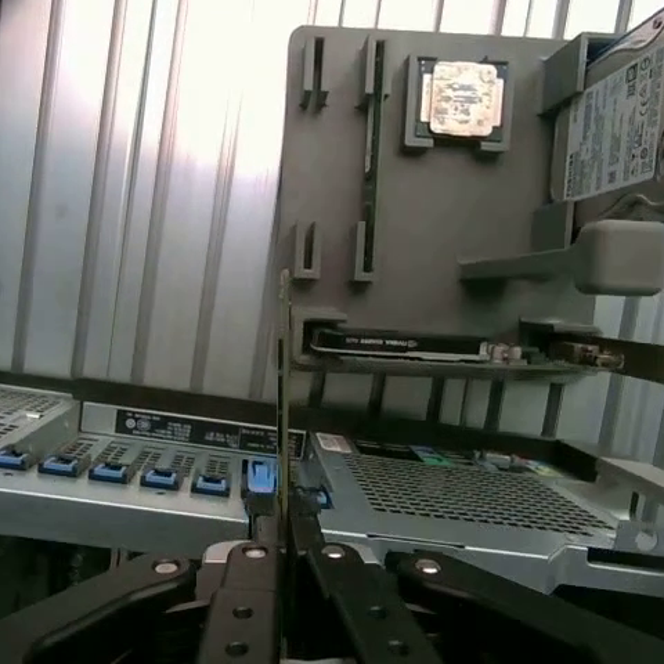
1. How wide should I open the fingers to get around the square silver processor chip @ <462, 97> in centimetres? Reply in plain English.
The real width of the square silver processor chip @ <462, 97> is roughly 4.9 centimetres.
